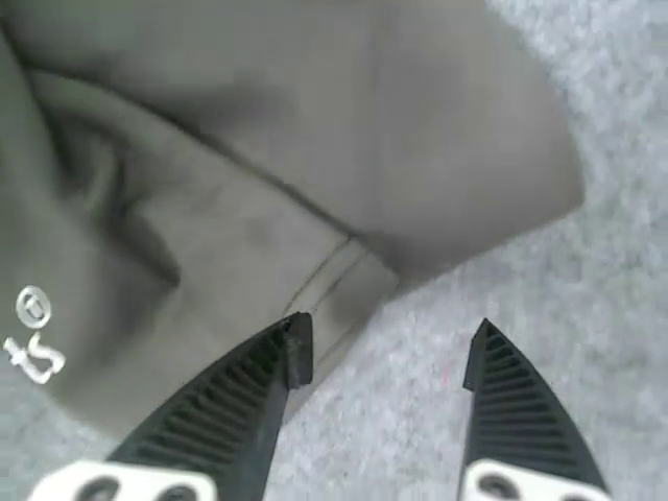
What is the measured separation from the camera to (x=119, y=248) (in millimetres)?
145

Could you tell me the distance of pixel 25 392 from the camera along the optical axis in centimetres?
18.4

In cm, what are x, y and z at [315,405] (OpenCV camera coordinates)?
(-1.1, 6.2, 18.9)

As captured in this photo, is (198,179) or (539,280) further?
(539,280)

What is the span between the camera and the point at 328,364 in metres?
0.180

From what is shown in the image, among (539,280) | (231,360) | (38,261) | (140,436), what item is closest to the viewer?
(140,436)

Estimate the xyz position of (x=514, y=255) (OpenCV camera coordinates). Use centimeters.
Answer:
(6.0, 0.1, 16.5)

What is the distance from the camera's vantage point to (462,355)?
0.180 m

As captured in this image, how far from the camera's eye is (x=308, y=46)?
140mm

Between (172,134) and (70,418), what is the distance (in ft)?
0.413

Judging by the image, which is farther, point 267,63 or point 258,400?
point 267,63

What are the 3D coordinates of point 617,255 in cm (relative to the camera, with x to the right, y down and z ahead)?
(9.6, 0.1, 16.7)

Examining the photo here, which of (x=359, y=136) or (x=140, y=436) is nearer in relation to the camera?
(x=140, y=436)

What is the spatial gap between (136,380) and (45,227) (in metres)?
0.070

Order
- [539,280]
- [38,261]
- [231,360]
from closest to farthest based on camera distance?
[231,360] → [38,261] → [539,280]

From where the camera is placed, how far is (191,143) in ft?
0.462

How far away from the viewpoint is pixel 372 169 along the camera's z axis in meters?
0.153

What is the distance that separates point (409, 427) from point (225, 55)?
153mm

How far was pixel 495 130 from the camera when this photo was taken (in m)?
0.150

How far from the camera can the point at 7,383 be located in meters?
0.182

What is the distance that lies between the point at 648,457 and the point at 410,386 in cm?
11.0

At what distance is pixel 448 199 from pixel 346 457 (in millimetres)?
117

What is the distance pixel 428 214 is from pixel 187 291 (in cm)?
8.7
